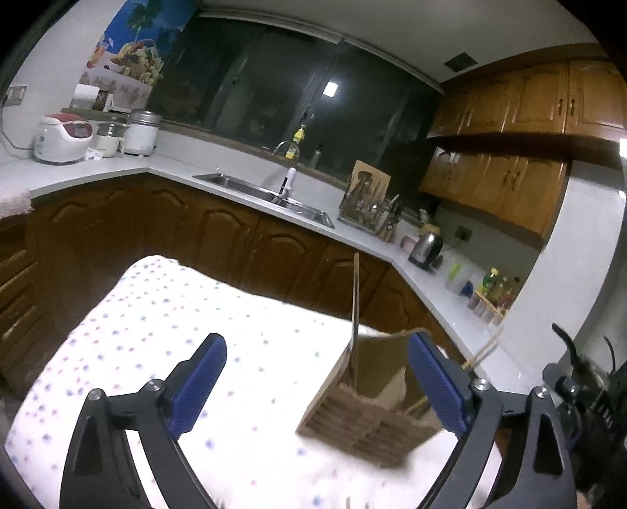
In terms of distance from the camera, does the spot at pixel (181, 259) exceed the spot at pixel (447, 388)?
yes
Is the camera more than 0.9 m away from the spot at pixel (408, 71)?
yes
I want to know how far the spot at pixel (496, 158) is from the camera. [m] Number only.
0.963
